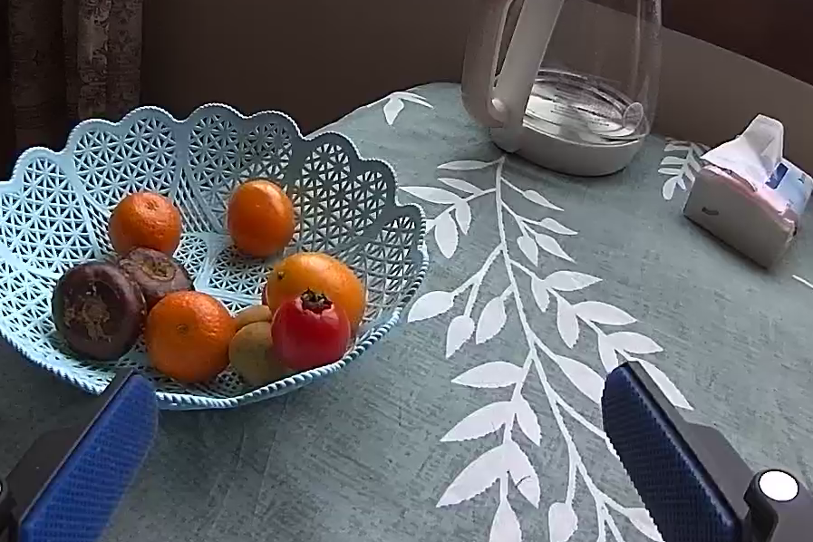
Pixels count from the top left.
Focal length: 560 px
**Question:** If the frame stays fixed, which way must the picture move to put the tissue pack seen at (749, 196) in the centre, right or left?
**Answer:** left

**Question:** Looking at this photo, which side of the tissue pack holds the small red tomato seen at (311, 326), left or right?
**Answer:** left

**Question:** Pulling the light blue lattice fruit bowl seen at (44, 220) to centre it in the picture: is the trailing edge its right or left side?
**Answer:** left

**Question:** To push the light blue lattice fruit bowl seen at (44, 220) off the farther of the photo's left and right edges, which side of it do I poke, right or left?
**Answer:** left

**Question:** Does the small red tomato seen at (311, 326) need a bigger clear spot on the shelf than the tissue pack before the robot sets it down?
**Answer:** no

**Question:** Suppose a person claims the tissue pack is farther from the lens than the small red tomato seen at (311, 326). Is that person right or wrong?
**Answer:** right

